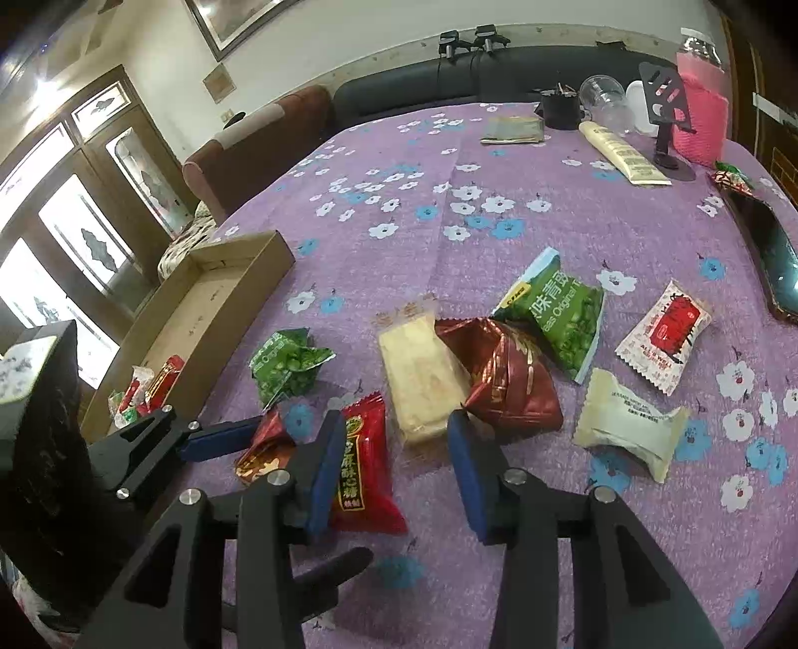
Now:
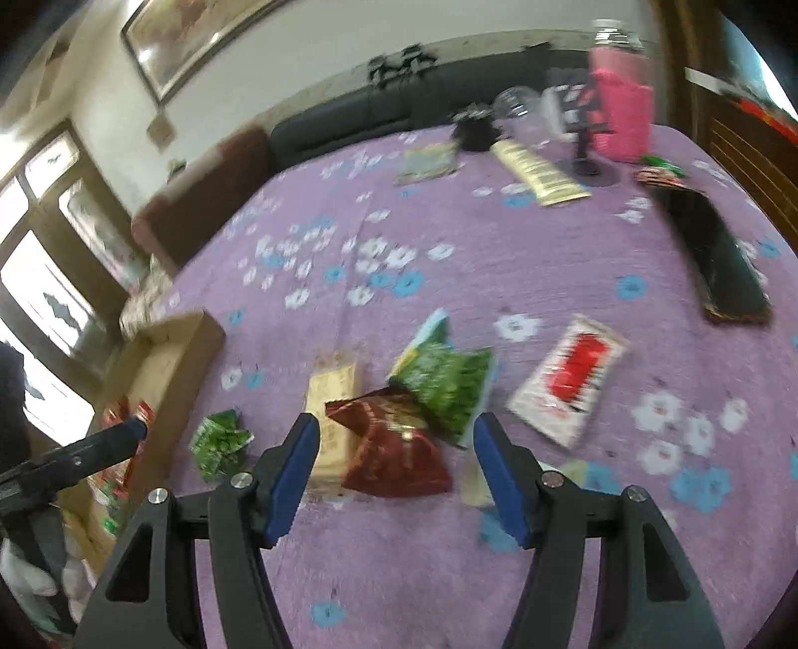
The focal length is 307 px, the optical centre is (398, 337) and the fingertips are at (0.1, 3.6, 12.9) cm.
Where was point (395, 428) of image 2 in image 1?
[521, 349]
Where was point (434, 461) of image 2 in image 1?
[549, 393]
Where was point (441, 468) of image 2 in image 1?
[554, 402]
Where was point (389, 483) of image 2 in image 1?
[510, 409]
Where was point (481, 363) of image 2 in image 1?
[599, 299]
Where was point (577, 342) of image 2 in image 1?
[675, 302]
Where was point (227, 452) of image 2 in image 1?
[298, 370]
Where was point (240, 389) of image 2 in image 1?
[311, 312]
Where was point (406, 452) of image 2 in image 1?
[529, 377]
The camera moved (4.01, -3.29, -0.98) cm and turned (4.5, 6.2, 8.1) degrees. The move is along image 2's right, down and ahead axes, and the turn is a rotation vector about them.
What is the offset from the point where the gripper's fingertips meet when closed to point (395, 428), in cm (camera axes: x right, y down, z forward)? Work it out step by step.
Match in image 1: (521, 349)
Lens distortion: small
With the camera's turn undone = (521, 349) rotated by (-4.5, -6.2, -8.1) degrees = (487, 358)
Shift in x = 487 - 395 = 92 px
Pixels from centre = 487 - 398 = 89 px
Depth = (focal length · move right - pixels from centre · move ahead) / shift = (307 · 4.01 - 89 · (-0.98)) / 92 = (1231.07 - (-87.22)) / 92 = 1318.29 / 92 = 14.3 cm
Right of the camera = (x - centre x) · depth / focal length = (395 - 398) · 14.3 / 307 = -0.1 cm
Down from the camera = (y - centre y) · depth / focal length = (428 - 337) · 14.3 / 307 = 4.2 cm
Offset = (right, down, depth) - fingertips = (-0.1, 4.2, 14.3) - (0.1, 3.6, 12.9) = (-0.2, 0.6, 1.4) cm
Between the fingers? maybe
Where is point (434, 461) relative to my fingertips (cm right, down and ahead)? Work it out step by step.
Match in image 1: (549, 393)
Lens distortion: too large to triangulate
Depth ≈ 13.5 cm
Right of the camera ≈ 1.7 cm
Down from the camera ≈ 5.8 cm
Offset = (right, down, depth) - fingertips = (1.7, 5.8, 13.5) - (0.1, 3.6, 12.9) = (1.6, 2.2, 0.6) cm
Between the fingers? no
